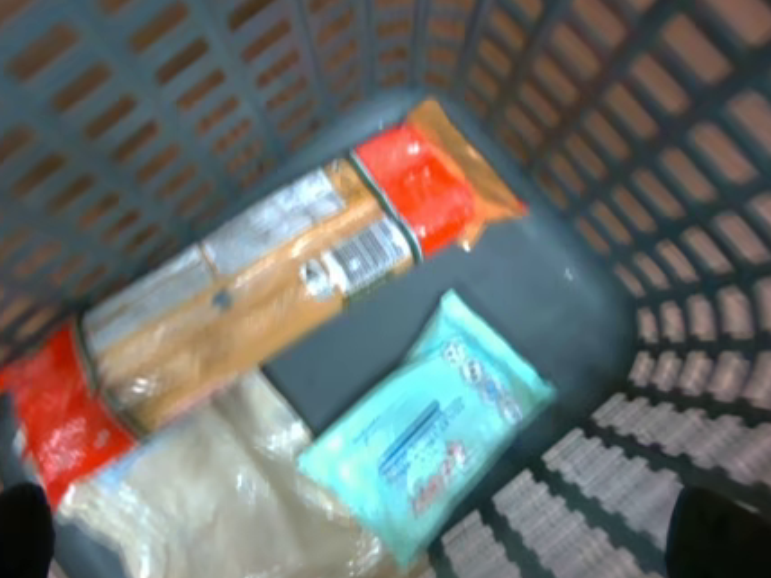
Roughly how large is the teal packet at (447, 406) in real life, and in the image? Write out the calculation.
Physical size ≈ 13.4 cm
Endpoints: (353, 512), (506, 342)
Size in pixels = √((506 - 353)² + (512 - 342)²) = 229 px
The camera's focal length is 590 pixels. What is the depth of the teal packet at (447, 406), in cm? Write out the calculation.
Depth = focal length · physical size / size in pixels = 590 · 13.4 / 229 = 34.5 cm
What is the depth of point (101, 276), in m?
0.322
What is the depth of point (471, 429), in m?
0.332
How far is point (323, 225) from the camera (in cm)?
33.2
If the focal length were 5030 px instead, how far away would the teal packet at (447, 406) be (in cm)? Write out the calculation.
Depth = focal length · physical size / size in pixels = 5030 · 13.4 / 229 = 294.3 cm
